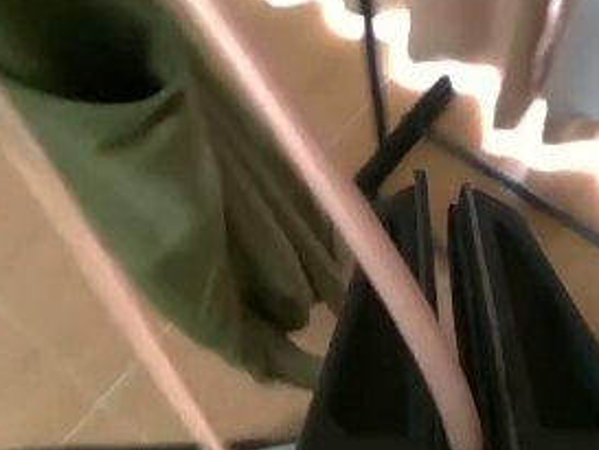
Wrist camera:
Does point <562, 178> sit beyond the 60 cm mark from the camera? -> yep
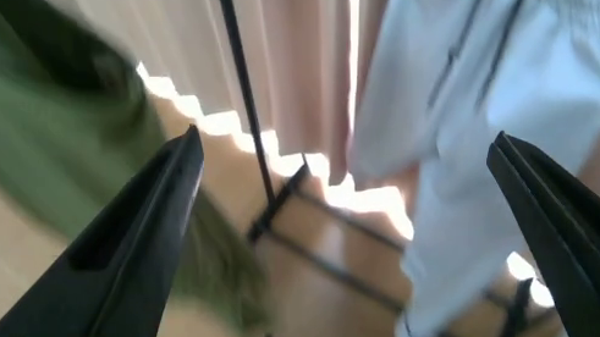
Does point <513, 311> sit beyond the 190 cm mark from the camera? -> nope
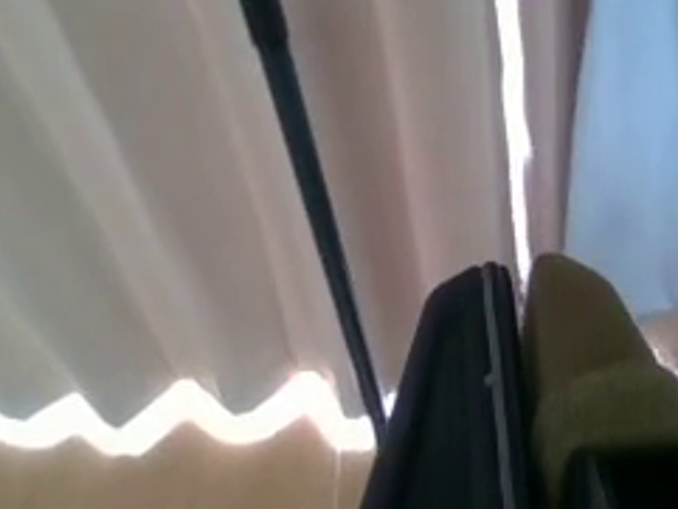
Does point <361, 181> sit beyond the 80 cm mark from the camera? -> yep
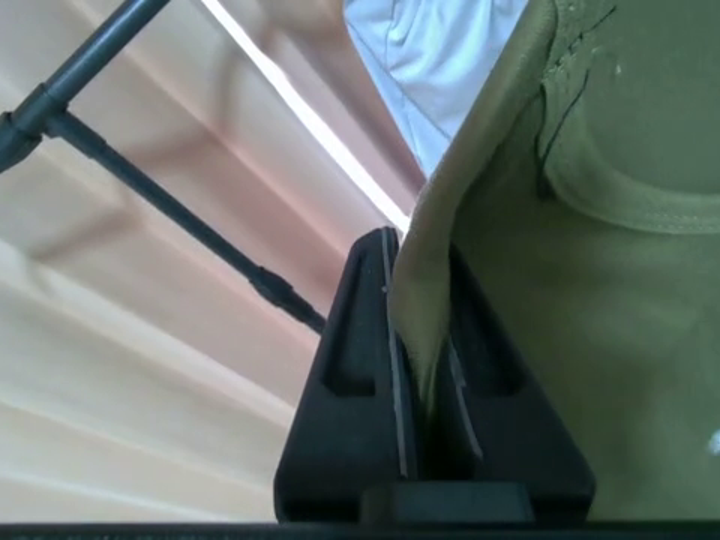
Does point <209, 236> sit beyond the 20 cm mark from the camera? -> yep
